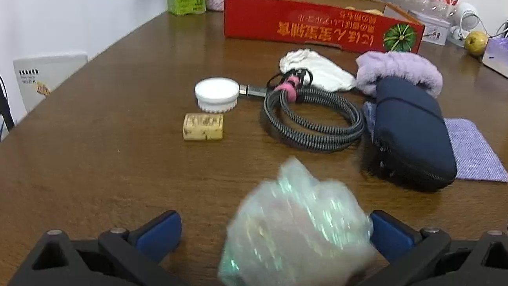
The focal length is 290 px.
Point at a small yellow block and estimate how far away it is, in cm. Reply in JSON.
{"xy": [198, 127], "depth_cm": 21.7}
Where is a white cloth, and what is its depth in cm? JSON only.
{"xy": [331, 77], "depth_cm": 31.9}
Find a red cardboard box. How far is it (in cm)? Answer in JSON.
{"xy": [257, 12], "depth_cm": 41.8}
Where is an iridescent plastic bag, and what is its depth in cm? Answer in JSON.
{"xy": [299, 234], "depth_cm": 10.6}
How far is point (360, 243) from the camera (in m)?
0.107
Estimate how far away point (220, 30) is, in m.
0.488
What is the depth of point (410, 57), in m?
0.298
